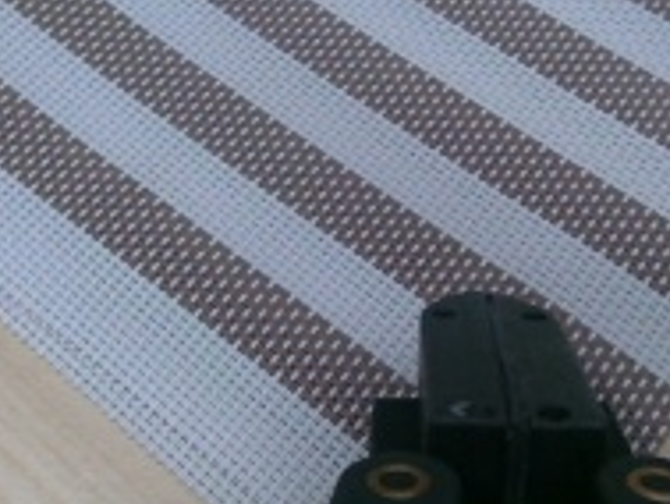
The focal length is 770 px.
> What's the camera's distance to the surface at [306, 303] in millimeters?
102 millimetres, roughly.
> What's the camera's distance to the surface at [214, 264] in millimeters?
107 millimetres, roughly.
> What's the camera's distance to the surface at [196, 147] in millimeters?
117 millimetres, roughly.
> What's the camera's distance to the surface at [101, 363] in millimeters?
110 millimetres, roughly.
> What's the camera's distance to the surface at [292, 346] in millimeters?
100 millimetres, roughly.
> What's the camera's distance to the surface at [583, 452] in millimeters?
67 millimetres, roughly.
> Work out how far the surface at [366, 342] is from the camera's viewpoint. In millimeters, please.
Close to 99 millimetres.
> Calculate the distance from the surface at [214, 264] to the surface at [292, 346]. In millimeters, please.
Roughly 16 millimetres in a straight line.
